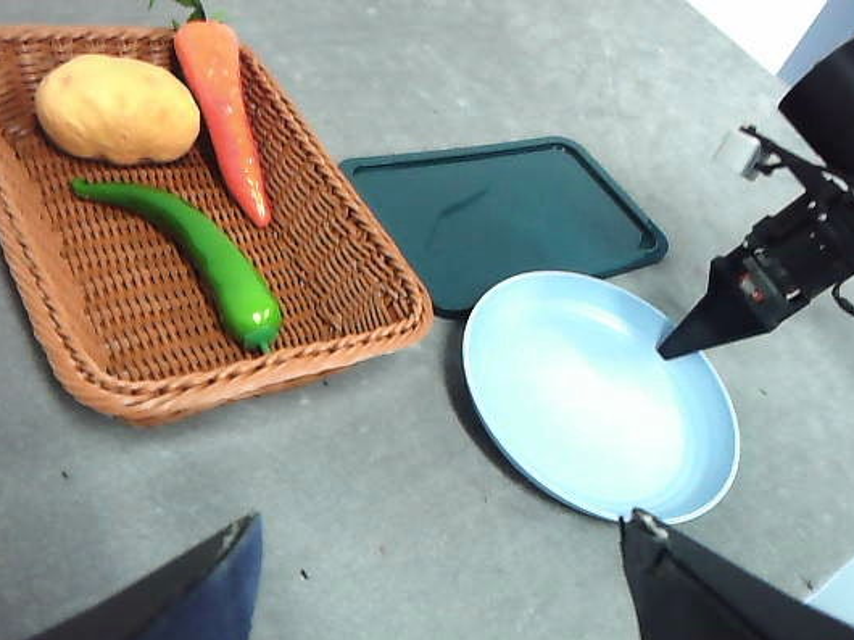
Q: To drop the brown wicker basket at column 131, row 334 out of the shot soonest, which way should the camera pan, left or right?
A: Right.
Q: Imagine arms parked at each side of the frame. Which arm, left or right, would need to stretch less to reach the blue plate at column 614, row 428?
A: Right.
